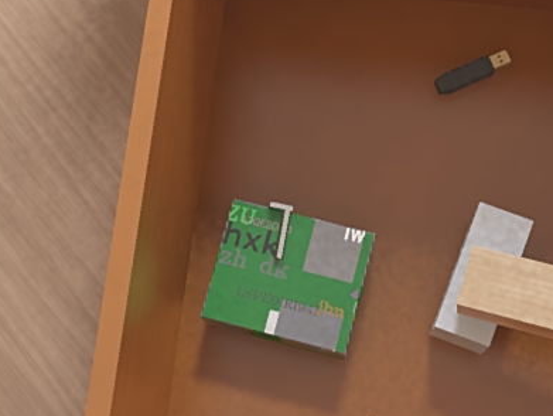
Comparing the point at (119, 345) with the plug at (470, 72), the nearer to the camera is the point at (119, 345).
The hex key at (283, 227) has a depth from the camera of 66.2cm.
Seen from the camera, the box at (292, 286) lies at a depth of 65.9cm.
